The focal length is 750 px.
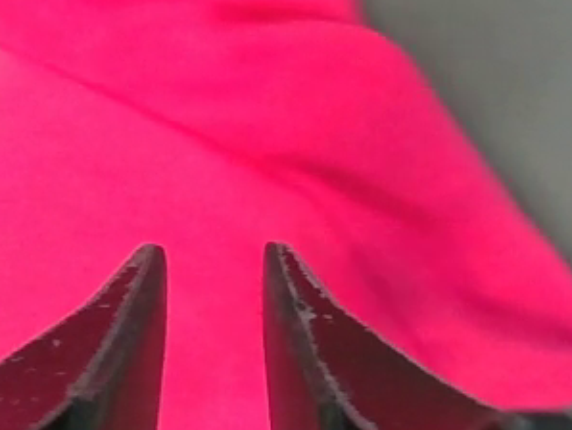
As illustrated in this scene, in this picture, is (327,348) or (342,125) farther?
(342,125)

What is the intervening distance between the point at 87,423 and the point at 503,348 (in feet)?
0.554

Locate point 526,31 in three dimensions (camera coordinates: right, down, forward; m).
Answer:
(0.064, -0.049, 0.202)

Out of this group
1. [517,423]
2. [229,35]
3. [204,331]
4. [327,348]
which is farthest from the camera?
[204,331]

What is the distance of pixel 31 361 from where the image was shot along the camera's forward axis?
87 mm

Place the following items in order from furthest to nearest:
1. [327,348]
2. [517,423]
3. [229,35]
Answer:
1. [229,35]
2. [327,348]
3. [517,423]

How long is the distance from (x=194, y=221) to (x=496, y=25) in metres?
0.096

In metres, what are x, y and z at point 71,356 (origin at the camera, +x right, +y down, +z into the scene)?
(-0.025, 0.017, 0.089)

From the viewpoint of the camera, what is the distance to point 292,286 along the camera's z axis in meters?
0.117

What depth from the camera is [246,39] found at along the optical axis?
0.193 meters

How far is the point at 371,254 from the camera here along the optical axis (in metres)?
0.208

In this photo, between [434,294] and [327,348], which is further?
[434,294]

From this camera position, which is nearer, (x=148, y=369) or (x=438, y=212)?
(x=148, y=369)

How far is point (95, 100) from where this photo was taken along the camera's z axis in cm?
19.4

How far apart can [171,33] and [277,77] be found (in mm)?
30

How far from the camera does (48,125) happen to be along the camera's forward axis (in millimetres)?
195

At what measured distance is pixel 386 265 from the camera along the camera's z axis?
209 mm

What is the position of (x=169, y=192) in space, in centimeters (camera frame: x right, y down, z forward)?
(-3.1, -0.6, 20.2)

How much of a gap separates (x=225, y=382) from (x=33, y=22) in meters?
0.113

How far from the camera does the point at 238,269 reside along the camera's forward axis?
0.210 metres

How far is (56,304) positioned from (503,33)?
14.3 cm

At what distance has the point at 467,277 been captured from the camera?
21.0 centimetres

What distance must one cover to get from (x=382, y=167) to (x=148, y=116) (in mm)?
64
